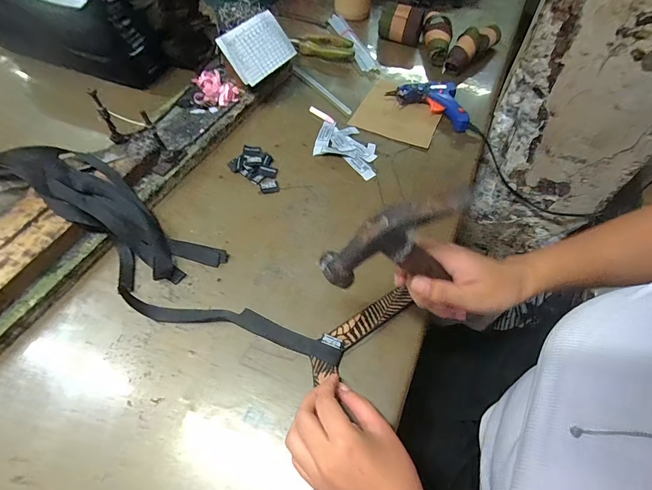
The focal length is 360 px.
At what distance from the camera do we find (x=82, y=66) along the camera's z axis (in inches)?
24.69

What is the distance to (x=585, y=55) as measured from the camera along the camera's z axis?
1.233 feet

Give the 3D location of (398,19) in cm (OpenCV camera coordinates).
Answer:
(14.2, -43.2, 66.9)

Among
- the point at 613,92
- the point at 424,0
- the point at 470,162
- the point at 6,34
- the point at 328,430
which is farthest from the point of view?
the point at 424,0

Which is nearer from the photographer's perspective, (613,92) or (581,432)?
(581,432)

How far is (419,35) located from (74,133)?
62.7cm

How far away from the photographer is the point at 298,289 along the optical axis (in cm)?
41.9

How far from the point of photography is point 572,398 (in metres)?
0.223

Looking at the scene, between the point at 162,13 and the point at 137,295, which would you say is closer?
the point at 137,295

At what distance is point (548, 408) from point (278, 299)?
0.910 feet

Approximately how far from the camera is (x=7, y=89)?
0.612m

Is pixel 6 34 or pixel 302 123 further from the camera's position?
pixel 6 34

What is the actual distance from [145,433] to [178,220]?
9.53 inches

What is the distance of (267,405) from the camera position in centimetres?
35.3

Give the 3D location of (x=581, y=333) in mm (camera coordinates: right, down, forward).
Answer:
(189, 65, 245)

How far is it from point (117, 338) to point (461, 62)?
0.676m

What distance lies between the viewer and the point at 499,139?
577mm

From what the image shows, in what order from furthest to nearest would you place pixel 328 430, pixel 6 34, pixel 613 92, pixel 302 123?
pixel 6 34, pixel 302 123, pixel 613 92, pixel 328 430

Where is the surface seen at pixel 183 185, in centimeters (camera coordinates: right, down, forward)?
(-19.0, -8.1, 51.2)

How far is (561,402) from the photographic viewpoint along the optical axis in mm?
228

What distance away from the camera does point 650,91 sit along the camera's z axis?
1.201 feet

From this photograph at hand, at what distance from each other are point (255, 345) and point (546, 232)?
53.0cm

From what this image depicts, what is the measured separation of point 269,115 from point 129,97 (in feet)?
0.760
